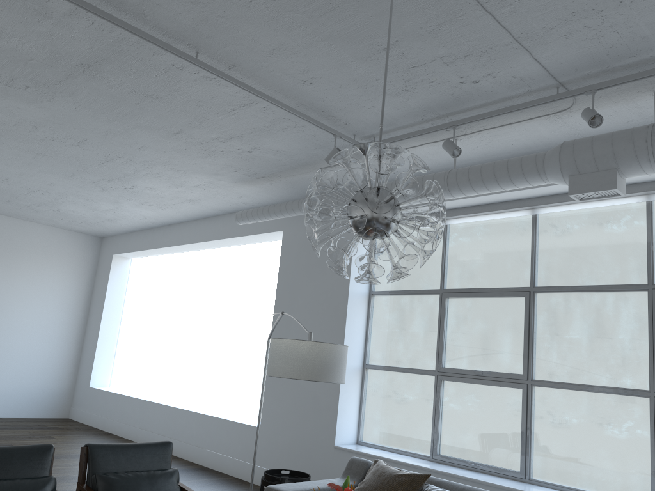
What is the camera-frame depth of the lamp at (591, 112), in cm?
343.7
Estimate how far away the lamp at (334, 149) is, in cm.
450.4
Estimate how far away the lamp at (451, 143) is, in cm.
411.7
